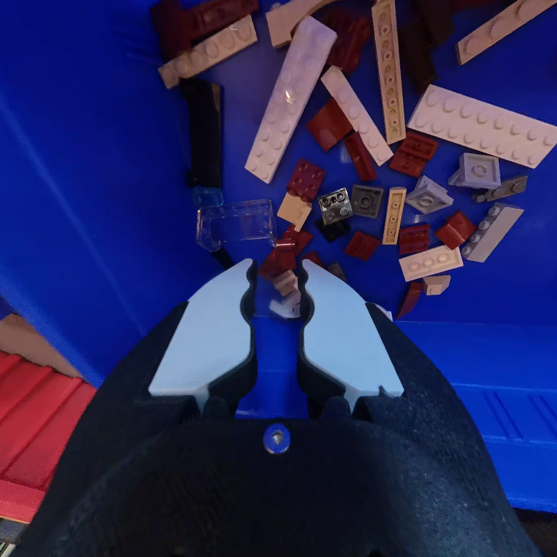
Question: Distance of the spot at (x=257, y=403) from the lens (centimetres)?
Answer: About 14.6 centimetres

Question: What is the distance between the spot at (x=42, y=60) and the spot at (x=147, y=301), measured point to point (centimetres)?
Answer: About 8.7 centimetres

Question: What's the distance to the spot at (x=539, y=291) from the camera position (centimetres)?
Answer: About 15.0 centimetres

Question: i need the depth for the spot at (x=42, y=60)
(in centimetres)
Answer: About 6.8 centimetres

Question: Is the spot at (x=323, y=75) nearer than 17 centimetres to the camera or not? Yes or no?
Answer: Yes

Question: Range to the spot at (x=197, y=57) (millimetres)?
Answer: About 103 millimetres

